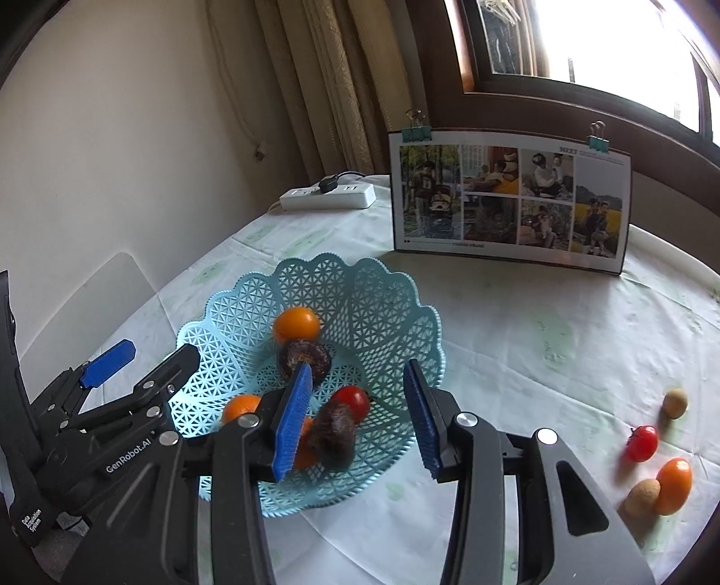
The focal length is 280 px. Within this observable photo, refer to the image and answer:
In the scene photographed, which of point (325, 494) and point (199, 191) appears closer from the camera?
point (325, 494)

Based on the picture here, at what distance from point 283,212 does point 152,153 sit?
43.8 centimetres

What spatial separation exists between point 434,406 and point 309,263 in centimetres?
19.8

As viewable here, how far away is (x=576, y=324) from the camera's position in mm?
195

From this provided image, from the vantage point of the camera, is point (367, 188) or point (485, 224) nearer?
point (485, 224)

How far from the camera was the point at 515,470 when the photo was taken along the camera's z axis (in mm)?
61

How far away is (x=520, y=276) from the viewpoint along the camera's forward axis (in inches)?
10.08

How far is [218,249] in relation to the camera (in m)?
0.457

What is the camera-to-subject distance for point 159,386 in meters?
0.112

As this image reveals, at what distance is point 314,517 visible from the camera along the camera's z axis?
0.442 ft

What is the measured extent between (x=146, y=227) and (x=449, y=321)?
0.748 meters

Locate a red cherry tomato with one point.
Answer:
(353, 402)

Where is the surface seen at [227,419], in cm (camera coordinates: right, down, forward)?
(-8.9, 8.5, 16.2)

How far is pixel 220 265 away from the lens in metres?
0.410

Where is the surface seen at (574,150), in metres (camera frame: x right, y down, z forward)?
(0.228, -0.153, 0.192)

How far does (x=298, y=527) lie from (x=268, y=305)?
0.647ft

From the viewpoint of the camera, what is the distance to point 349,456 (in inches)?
5.24

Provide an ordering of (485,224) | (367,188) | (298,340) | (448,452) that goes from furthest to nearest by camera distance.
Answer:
(367,188) > (485,224) > (298,340) > (448,452)
